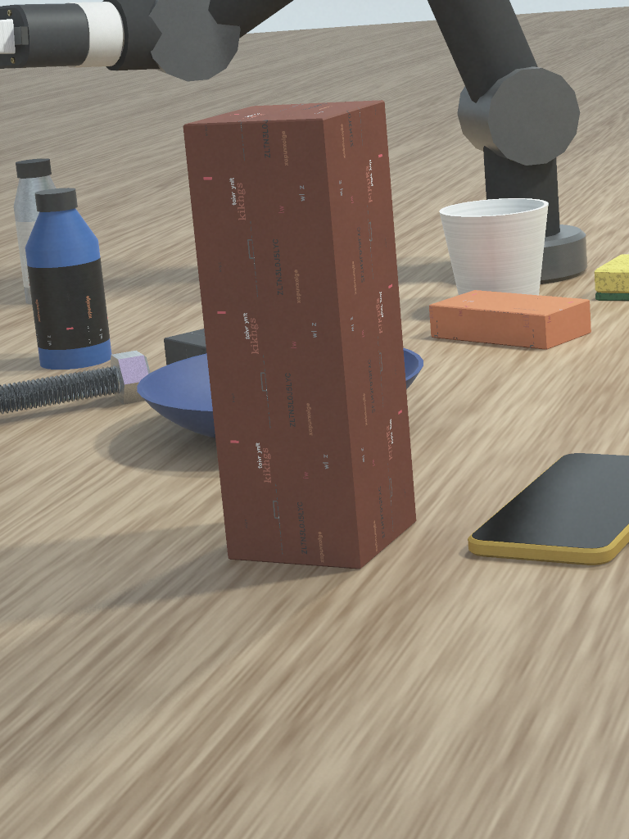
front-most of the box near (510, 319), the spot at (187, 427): spot at (187, 427)
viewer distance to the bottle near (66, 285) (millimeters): 1323
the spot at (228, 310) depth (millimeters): 858
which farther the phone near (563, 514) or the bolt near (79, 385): bolt
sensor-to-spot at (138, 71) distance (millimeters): 4524
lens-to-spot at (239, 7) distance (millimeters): 1481
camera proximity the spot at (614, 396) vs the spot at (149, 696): spot at (149, 696)
